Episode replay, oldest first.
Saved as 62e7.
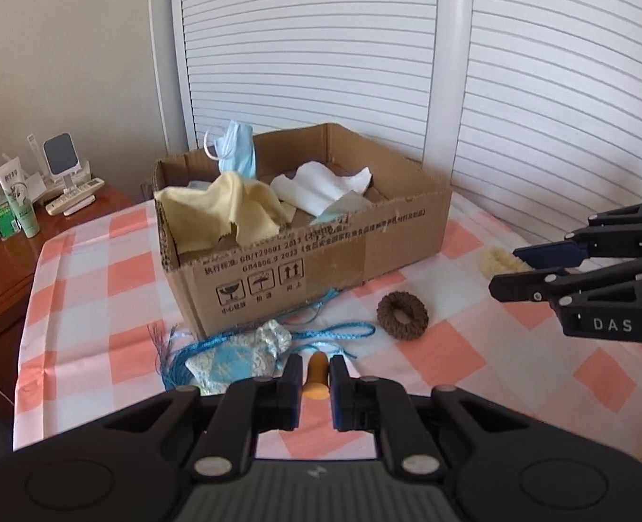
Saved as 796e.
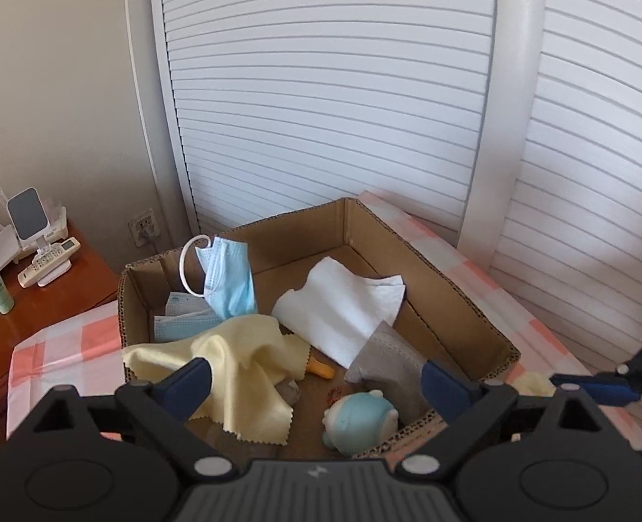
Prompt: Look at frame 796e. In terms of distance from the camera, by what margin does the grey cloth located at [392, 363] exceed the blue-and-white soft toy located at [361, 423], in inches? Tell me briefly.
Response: About 2.0 inches further away.

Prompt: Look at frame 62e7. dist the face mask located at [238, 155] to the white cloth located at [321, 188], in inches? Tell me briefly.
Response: Around 4.2 inches, point to point.

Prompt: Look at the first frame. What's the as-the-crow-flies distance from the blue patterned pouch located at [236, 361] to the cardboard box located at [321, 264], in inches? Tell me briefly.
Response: Roughly 4.0 inches in a straight line.

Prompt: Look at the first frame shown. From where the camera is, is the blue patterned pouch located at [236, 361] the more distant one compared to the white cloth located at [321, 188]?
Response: nope

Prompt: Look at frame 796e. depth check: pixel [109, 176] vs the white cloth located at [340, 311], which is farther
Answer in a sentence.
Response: It would be pixel [109, 176].

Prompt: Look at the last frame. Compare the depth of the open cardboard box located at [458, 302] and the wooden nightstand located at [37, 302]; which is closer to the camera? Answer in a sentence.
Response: The nearer one is the open cardboard box.

